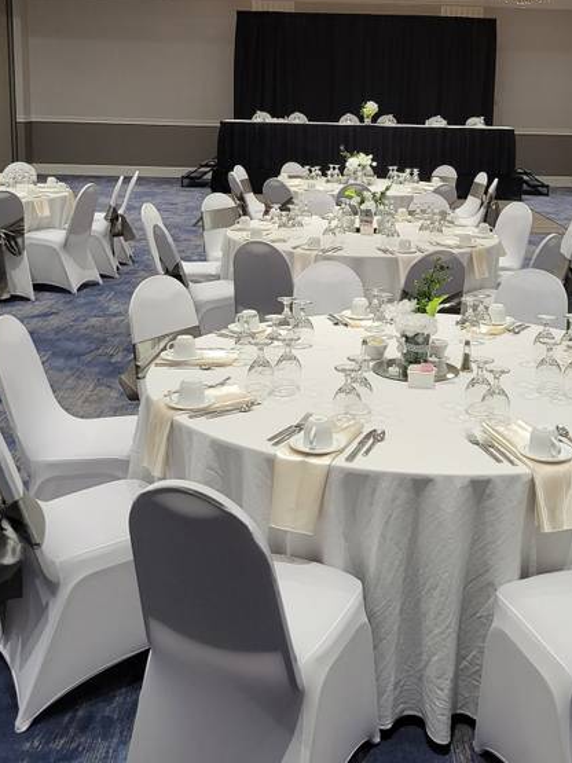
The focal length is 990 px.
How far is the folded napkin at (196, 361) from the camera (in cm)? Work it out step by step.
Edges: (156, 359), (237, 361)
True size ≈ 29.6 cm
Apparent size = √((237 - 156)² + (361 - 359)²) = 81 px
Distance = focal length · true size / apparent size = 990 · 29.6 / 81 = 361.8 cm
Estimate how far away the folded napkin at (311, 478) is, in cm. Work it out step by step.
Edges: (343, 420), (292, 533)
True size ≈ 34.0 cm
Apparent size = √((343 - 292)² + (533 - 420)²) = 124 px
Distance = focal length · true size / apparent size = 990 · 34.0 / 124 = 271.5 cm
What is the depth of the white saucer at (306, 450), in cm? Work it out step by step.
Edges: (286, 445), (348, 444)
True size ≈ 17.7 cm
Apparent size = √((348 - 286)² + (445 - 444)²) = 62 px
Distance = focal length · true size / apparent size = 990 · 17.7 / 62 = 282.6 cm
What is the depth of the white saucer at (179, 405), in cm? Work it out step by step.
Edges: (163, 401), (215, 401)
True size ≈ 16.5 cm
Apparent size = 215 - 163 = 52 px
Distance = focal length · true size / apparent size = 990 · 16.5 / 52 = 314.1 cm
